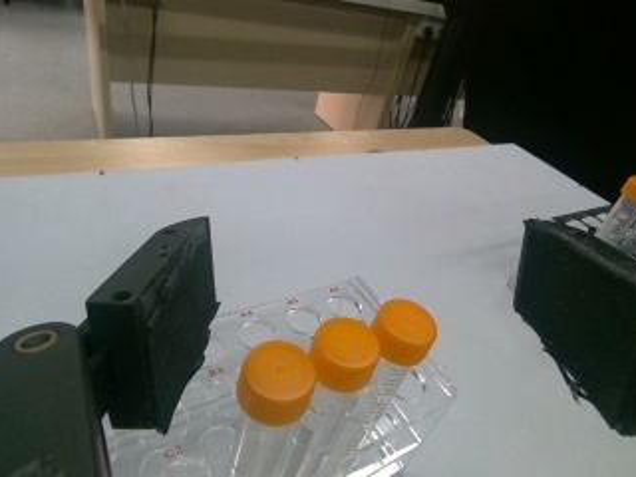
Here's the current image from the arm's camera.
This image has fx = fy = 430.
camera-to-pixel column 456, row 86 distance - 1.57 metres.
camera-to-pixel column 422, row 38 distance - 1.78 metres.
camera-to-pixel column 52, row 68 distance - 2.28 metres.
